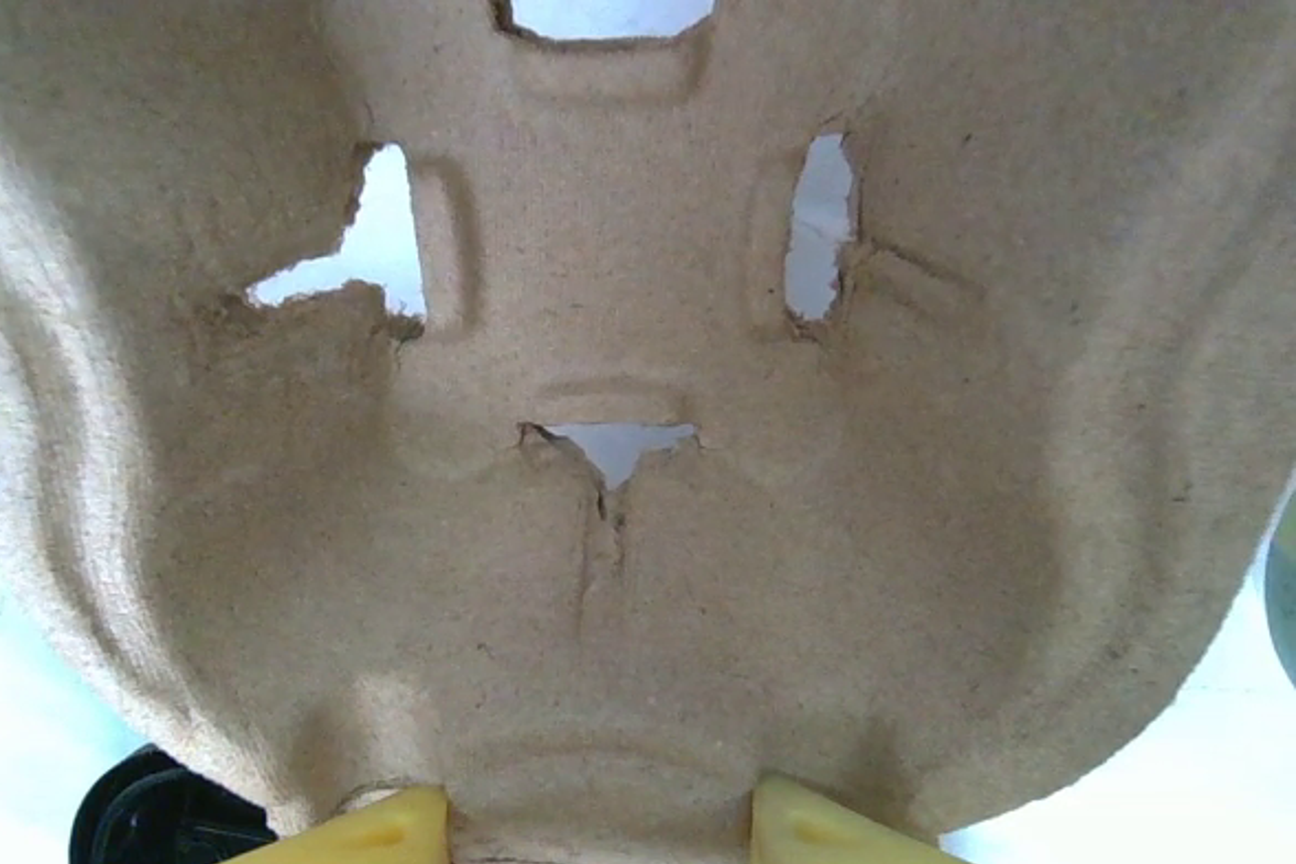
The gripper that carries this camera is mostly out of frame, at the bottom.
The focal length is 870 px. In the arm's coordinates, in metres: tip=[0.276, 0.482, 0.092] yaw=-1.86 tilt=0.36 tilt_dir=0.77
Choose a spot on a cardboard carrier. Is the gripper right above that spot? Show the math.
Cardboard carrier: pixel (947, 537)
Spot straight below the gripper: (600, 836)
Offset right in the image: about 0.031 m
Offset up in the image: about 0.036 m
Image right, in the arm's axes = (cos(yaw), sin(yaw)) = (cos(-1.86), sin(-1.86)) = (-0.285, -0.958)
Image up, in the arm's axes = (-sin(yaw), cos(yaw)) = (0.958, -0.285)
Move = offset right * image right + offset up * image up = 0.031 * (-0.285, -0.958) + 0.036 * (0.958, -0.285) = (0.026, -0.040) m
Target = tip + move = (0.276, 0.482) + (0.026, -0.040) = (0.302, 0.442) m
Length of the move = sqrt(0.026^2 + (-0.040)^2) = 0.048 m
Lined up (within 0.02 m)? 0.048 >= 0.02, so no
